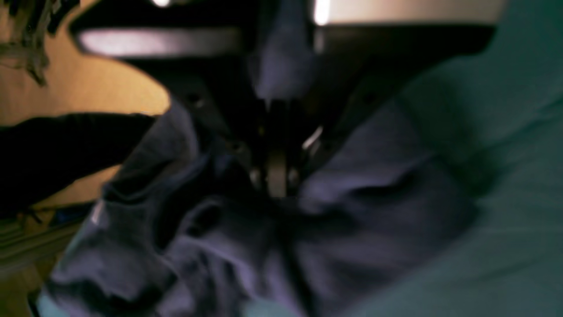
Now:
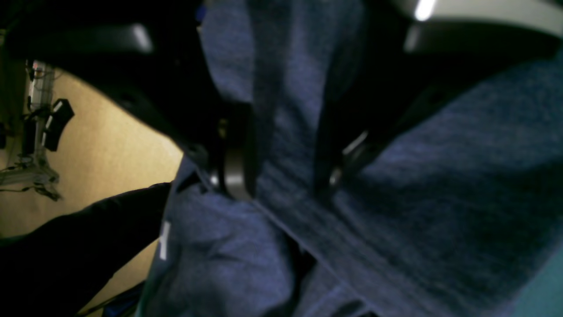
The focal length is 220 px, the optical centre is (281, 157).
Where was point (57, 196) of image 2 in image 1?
[43, 82]
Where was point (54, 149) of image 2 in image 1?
[53, 34]
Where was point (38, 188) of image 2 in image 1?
[29, 70]
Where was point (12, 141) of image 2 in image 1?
[22, 13]
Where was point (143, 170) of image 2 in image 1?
[129, 91]
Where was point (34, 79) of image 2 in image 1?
out of view
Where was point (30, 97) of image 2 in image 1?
out of view
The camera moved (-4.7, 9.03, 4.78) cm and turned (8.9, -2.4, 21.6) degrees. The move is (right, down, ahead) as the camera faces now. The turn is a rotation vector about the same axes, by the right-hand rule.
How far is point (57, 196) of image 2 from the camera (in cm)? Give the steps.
Match in image 1: (43, 82)
Lens distortion: too large to triangulate
Depth ≈ 161.0 cm
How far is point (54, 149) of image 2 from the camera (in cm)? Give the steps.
Match in image 1: (53, 34)
Lens distortion: too large to triangulate
Depth ≈ 153.5 cm
